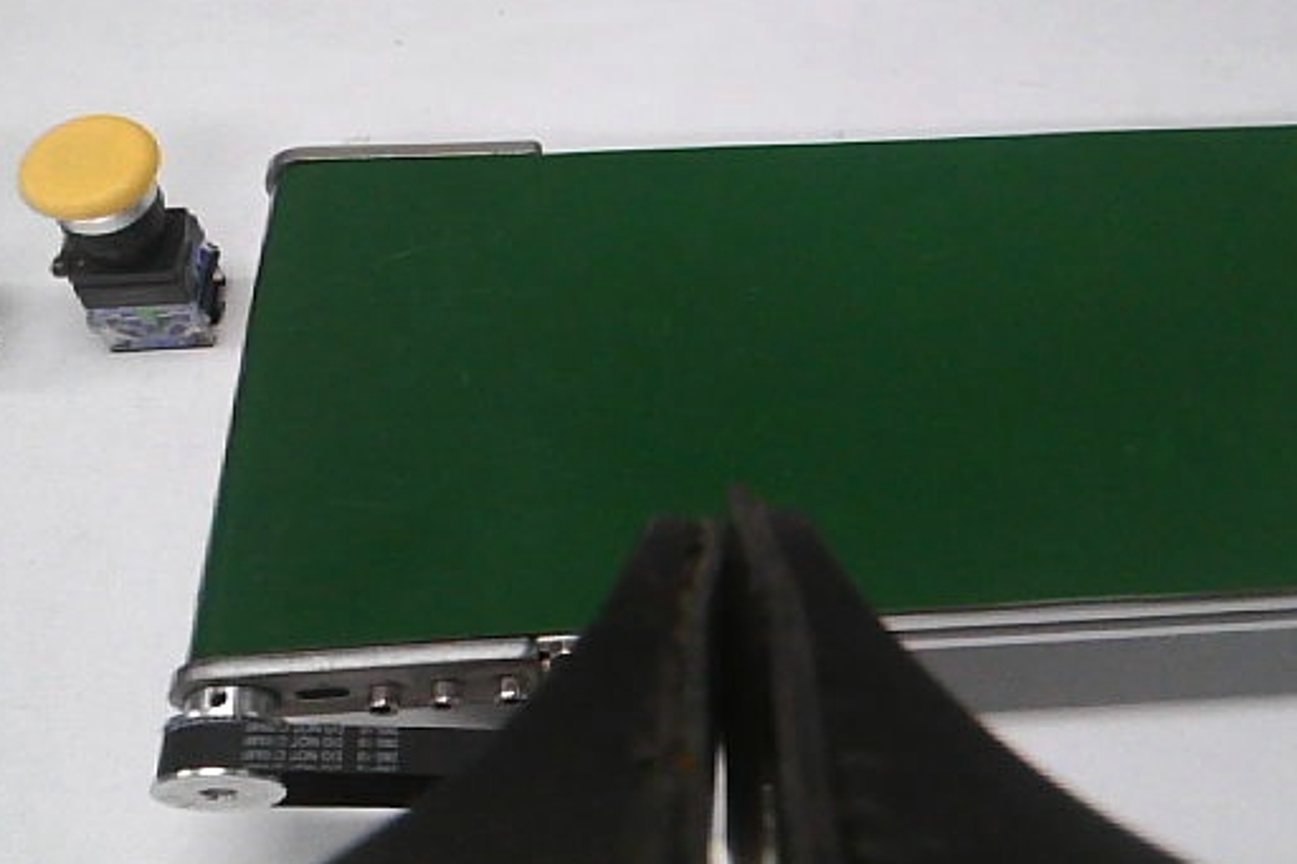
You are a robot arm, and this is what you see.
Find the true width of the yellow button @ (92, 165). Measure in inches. 1.5
